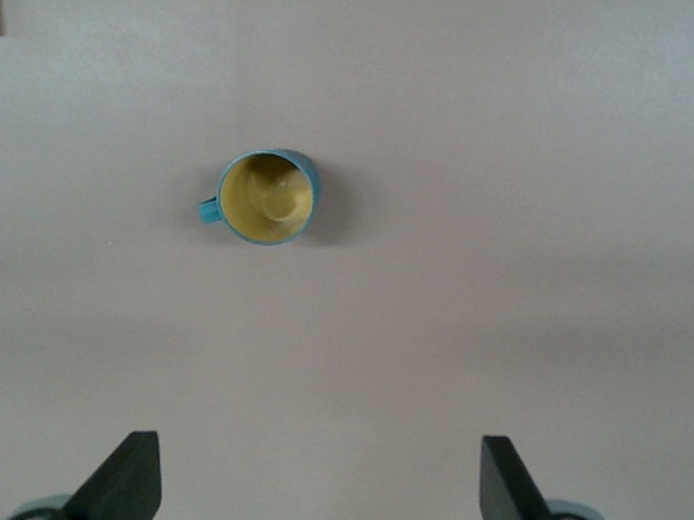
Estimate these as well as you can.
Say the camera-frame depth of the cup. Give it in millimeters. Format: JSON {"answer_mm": 556}
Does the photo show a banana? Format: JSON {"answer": false}
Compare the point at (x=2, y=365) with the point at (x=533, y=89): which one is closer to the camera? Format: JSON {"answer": "point at (x=533, y=89)"}
